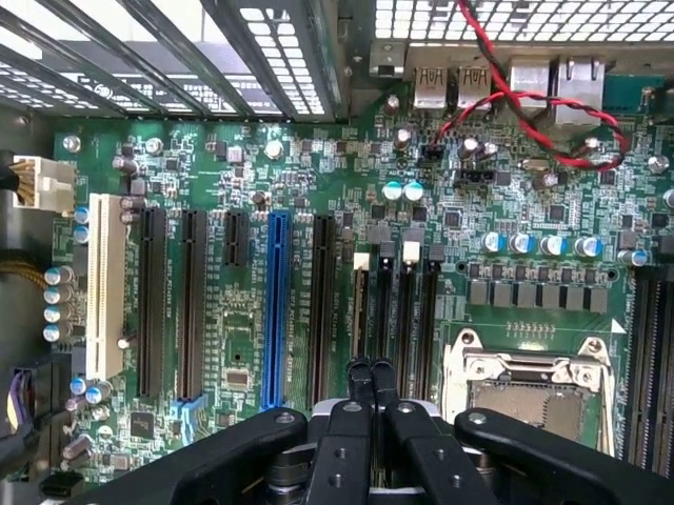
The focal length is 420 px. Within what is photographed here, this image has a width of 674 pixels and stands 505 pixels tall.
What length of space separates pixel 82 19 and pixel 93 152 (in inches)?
4.19

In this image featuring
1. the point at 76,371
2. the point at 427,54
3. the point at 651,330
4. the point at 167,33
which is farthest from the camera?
the point at 76,371

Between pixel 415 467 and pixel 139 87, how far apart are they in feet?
0.531

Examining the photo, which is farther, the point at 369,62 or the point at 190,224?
the point at 190,224

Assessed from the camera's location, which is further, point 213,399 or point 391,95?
point 213,399

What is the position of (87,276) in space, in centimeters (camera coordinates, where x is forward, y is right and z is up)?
(20.2, -12.2, -0.9)

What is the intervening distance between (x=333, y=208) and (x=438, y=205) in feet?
0.158

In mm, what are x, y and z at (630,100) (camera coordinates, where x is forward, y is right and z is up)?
(175, 125, 67)

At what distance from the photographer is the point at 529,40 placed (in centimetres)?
14.6

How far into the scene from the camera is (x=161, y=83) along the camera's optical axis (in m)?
0.153

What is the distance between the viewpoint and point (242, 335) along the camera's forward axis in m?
0.199

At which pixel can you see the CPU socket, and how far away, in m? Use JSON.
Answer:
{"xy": [527, 390], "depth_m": 0.187}

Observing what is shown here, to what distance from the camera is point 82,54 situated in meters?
0.130

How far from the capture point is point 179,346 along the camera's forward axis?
0.641 ft

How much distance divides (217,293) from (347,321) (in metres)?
0.063

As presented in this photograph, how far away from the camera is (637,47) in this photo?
0.146 meters

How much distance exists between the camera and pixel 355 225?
192 mm

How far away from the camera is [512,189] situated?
0.186 metres
